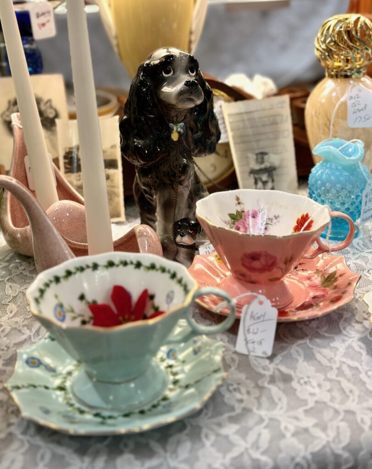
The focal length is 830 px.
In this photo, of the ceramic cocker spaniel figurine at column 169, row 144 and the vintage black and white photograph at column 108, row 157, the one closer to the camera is the ceramic cocker spaniel figurine.
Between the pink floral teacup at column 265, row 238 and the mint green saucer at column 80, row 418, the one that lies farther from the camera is the pink floral teacup.
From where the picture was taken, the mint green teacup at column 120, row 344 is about 53 centimetres away.
